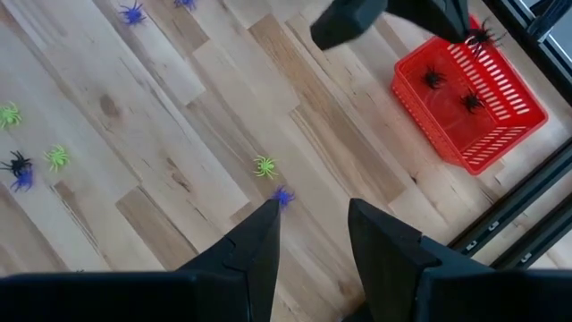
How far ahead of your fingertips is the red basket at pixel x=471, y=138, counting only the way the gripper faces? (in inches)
~10.5 in

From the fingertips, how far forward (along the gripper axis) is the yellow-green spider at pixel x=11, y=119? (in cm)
~25.4 cm

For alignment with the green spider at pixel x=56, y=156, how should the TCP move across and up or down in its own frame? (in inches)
11.9 in left and 2.5 in down

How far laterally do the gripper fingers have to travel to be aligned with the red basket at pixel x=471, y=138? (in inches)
8.8 in right

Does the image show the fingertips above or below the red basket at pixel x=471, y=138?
below

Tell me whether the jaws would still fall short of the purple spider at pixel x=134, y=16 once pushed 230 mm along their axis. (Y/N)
Y

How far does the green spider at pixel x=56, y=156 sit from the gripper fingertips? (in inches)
~15.3 in

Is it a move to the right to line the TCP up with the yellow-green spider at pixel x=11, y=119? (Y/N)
N

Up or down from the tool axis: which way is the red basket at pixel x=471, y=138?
down

